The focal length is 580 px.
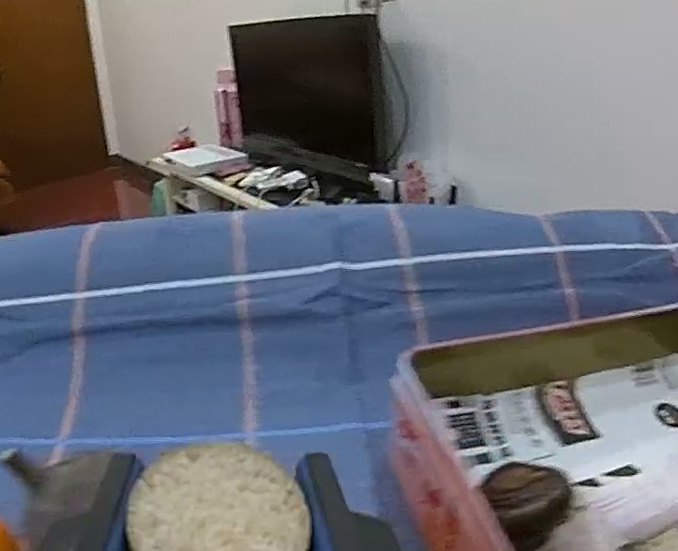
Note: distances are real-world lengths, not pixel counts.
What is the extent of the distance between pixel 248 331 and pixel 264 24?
1747mm

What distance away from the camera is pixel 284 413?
26.2cm

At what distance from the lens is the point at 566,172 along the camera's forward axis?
125.4 cm

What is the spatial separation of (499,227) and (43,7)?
4328mm

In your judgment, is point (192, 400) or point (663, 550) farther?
point (192, 400)

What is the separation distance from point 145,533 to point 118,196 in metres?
3.739

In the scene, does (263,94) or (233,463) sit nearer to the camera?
(233,463)

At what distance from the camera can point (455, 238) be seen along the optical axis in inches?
12.54

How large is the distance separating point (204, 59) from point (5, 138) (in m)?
2.034

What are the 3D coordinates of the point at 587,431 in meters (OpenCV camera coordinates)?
(0.121, 0.069, 0.248)

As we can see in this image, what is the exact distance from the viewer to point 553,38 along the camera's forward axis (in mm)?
1172

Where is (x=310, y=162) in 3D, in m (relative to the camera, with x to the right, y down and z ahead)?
(-0.082, -0.358, 1.802)

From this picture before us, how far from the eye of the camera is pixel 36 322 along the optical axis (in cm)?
28.6

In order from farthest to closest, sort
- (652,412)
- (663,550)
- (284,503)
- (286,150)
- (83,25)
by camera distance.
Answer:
(83,25) → (286,150) → (652,412) → (663,550) → (284,503)

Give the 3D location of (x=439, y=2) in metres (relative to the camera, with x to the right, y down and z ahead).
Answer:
(0.297, -0.727, 1.406)

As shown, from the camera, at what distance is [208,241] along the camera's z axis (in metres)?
0.315

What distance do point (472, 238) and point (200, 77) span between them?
2657mm

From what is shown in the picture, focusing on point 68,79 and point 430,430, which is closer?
point 430,430

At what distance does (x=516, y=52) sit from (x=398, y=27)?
418 millimetres

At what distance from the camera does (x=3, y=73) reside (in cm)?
345.0

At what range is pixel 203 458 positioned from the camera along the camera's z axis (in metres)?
0.100

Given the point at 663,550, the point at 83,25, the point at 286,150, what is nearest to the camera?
the point at 663,550

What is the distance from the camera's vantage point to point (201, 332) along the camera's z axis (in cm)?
28.9
